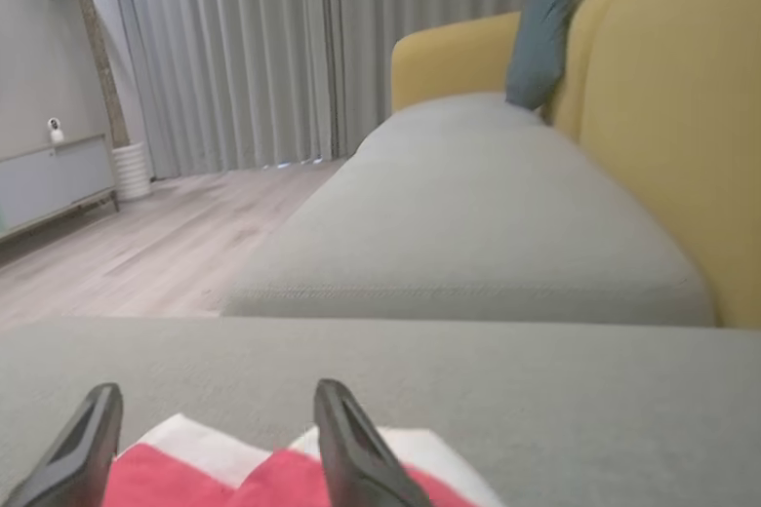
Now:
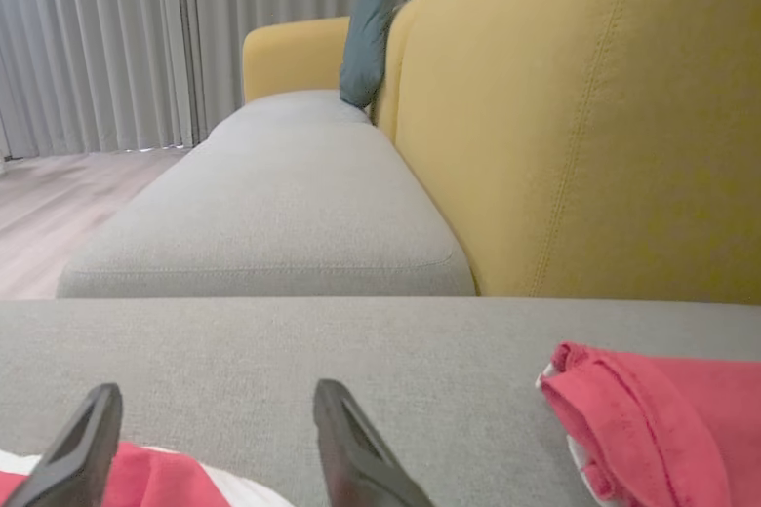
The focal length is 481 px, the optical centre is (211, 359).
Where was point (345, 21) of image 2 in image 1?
[513, 18]
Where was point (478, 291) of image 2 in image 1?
[720, 320]
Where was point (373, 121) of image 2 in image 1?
[548, 123]
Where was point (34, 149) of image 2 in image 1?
[177, 170]
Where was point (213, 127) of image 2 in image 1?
[359, 139]
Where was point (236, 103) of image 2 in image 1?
[380, 114]
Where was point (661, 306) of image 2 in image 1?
out of view
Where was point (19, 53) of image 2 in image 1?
[167, 80]
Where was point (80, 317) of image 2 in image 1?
[269, 337]
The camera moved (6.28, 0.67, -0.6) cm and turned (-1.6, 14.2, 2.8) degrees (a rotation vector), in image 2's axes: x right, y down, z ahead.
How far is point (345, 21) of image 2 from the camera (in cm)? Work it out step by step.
Match in image 1: (513, 18)
Lens distortion: too large to triangulate
Estimated depth ≈ 229.2 cm
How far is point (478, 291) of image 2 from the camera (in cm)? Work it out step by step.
Match in image 1: (720, 320)
Lens distortion: too large to triangulate
Estimated depth ≈ 60.2 cm
